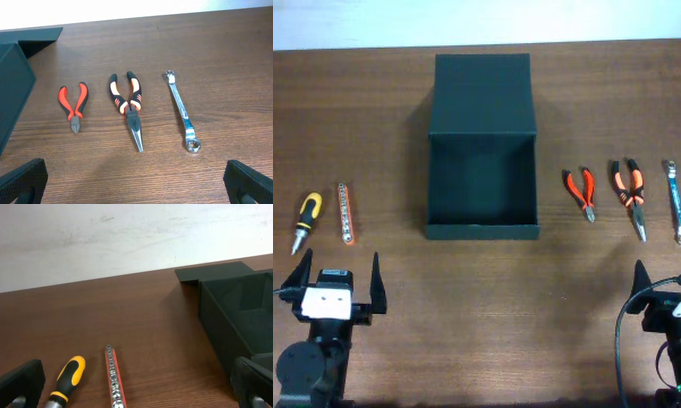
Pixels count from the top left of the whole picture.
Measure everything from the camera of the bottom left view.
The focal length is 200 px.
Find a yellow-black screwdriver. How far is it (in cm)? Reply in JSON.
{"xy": [68, 380], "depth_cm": 26.5}
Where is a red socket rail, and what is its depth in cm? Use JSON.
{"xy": [113, 383], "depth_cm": 26.1}
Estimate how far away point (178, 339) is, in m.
0.345
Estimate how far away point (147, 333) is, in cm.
36.8
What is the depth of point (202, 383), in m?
0.264
